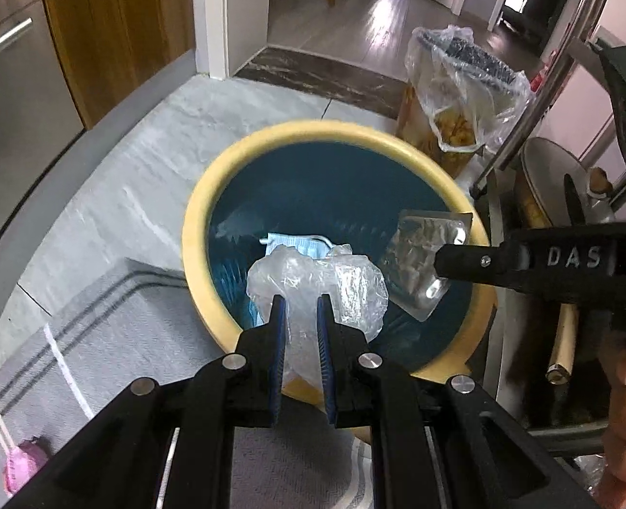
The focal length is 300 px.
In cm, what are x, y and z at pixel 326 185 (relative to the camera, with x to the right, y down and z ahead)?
(1.6, -7.9, 33.6)

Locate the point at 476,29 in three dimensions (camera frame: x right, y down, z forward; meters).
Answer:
(1.593, -2.074, 1.884)

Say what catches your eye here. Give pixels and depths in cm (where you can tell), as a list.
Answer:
- pink packet (20, 467)
- crumpled clear plastic bag (326, 278)
- grey striped mat (109, 351): 18.1 cm
- bin (206, 187): 21.4 cm

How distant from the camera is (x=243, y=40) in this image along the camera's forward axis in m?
0.725

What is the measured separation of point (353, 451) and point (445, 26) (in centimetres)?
253.6

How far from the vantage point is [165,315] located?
206 mm

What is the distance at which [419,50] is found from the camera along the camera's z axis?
1.433 feet

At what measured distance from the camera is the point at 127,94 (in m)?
0.522

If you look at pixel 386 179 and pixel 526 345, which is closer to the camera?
pixel 386 179

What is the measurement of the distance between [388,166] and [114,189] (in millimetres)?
548

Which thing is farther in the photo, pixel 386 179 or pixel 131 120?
pixel 131 120

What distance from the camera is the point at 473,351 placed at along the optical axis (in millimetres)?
187

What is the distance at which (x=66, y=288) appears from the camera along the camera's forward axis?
1.330 feet

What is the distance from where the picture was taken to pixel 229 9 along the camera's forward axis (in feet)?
1.875

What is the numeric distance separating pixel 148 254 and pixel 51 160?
0.968 feet

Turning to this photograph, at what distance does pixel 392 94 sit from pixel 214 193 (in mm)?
836

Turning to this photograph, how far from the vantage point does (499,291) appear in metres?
0.416

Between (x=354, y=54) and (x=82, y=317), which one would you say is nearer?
(x=82, y=317)
